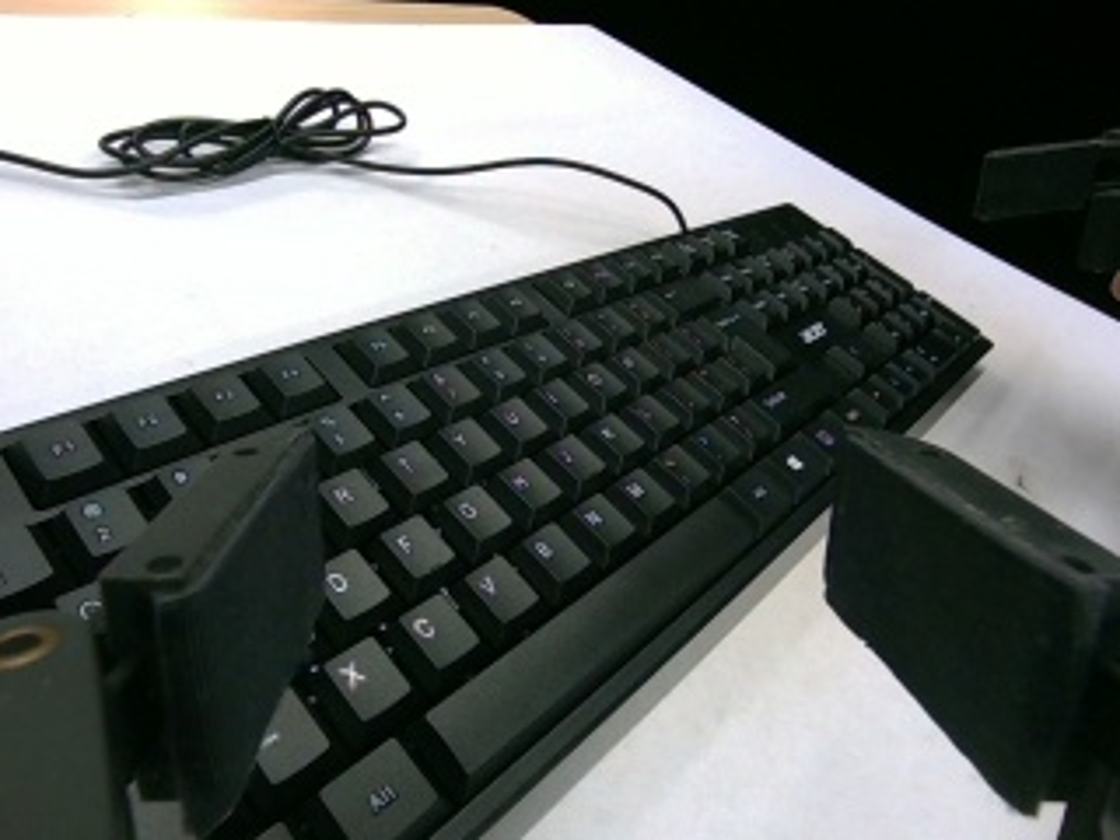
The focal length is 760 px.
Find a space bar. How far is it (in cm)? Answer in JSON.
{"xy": [474, 729], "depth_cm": 14.9}
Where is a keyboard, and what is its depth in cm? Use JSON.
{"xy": [579, 425], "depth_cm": 22.7}
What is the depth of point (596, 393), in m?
0.235
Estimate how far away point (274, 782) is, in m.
0.130
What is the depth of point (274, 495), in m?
0.082
